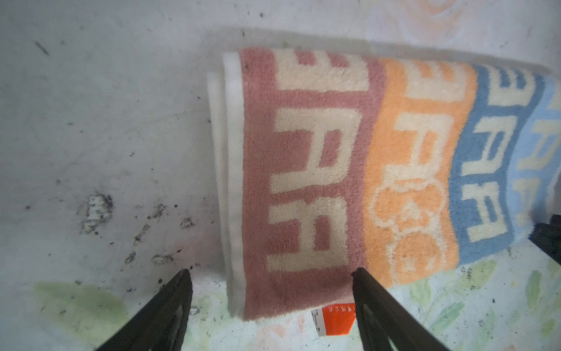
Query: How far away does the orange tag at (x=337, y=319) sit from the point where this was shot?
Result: 12 centimetres.
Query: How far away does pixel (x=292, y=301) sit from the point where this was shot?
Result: 10 centimetres.
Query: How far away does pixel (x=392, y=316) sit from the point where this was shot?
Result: 7 centimetres.
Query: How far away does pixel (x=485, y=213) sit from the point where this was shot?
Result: 13 centimetres.
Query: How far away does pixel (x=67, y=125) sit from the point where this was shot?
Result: 8 centimetres.
